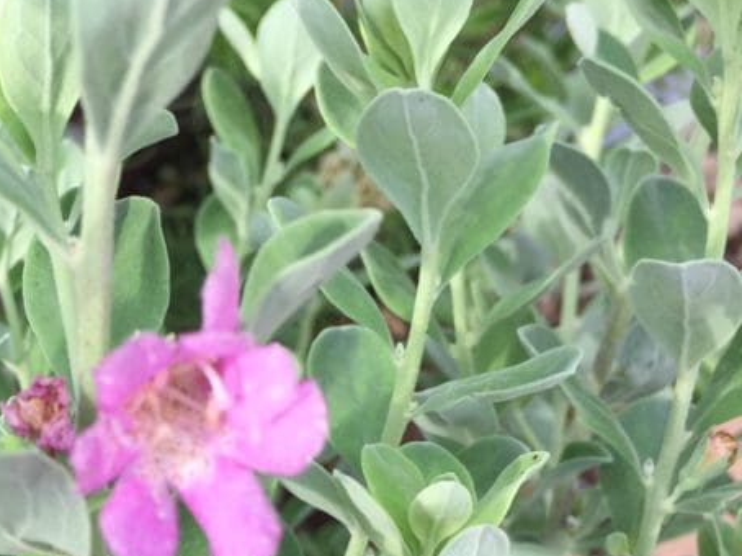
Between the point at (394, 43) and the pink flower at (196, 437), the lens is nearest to the pink flower at (196, 437).
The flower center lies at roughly 191 mm from the camera.
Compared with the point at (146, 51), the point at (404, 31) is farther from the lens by 73 mm.
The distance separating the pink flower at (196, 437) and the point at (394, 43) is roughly 78 mm.
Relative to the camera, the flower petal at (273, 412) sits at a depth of 186 mm.
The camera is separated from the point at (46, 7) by 207 mm.
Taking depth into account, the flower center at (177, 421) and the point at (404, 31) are 75 mm apart.
